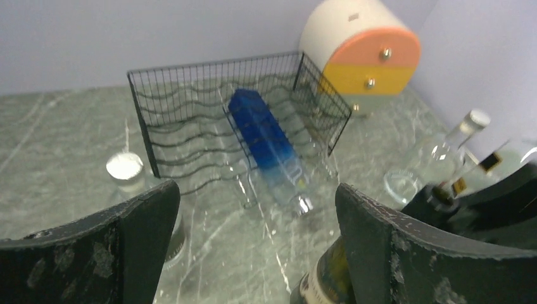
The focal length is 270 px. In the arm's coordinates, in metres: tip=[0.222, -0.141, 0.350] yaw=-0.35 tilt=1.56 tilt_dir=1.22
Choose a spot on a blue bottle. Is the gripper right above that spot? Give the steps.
Blue bottle: pixel (263, 135)
Going straight down, the gripper lands: below the image
Error right in the image ≈ 0.045 m
Error up in the image ≈ 0.287 m
Image right, in the arm's axes = (cos(yaw), sin(yaw)) = (cos(-0.35), sin(-0.35)) = (0.939, -0.343)
Image up, in the arm's axes = (-sin(yaw), cos(yaw)) = (0.343, 0.939)
Move = error right × image right + error up × image up = 0.045 × (0.939, -0.343) + 0.287 × (0.343, 0.939) = (0.141, 0.254) m
Goal = tip + move = (0.222, -0.141) + (0.141, 0.254) = (0.363, 0.113) m
Length of the move = √(0.141² + 0.254²) = 0.291 m
Lined up (within 0.02 m)? 0.291 ≥ 0.02, so no
